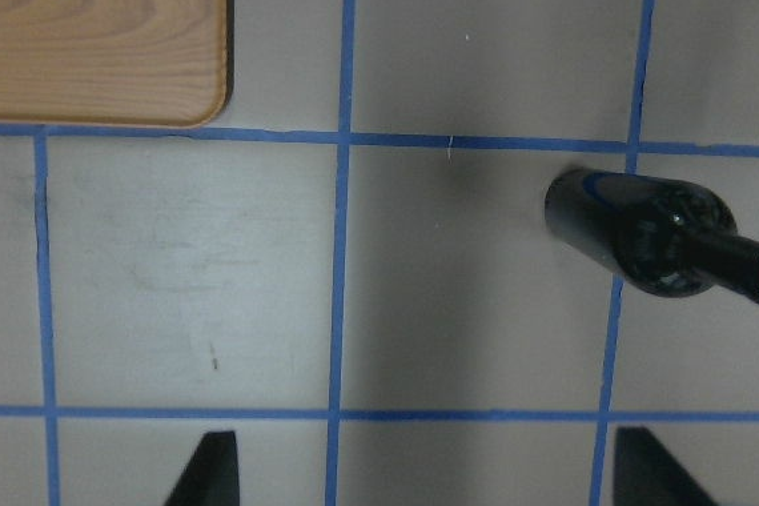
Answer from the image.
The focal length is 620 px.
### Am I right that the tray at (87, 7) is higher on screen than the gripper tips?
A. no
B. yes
B. yes

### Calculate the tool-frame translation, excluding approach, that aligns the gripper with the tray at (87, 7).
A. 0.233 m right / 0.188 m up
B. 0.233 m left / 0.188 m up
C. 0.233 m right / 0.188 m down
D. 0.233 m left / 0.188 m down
B. 0.233 m left / 0.188 m up

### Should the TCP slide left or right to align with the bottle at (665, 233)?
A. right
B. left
A. right

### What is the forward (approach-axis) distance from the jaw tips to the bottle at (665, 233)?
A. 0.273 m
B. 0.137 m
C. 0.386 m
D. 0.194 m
D. 0.194 m

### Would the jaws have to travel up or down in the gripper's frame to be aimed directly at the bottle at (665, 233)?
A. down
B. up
B. up

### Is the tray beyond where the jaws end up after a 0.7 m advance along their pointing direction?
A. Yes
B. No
B. No

